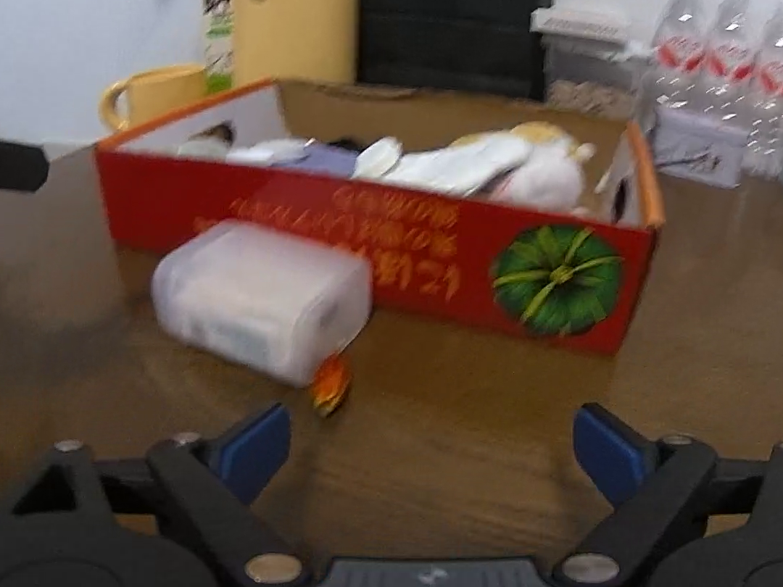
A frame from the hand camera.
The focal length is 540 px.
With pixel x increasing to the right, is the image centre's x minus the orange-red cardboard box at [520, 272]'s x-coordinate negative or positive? negative
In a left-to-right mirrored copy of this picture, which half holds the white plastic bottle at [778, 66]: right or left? left
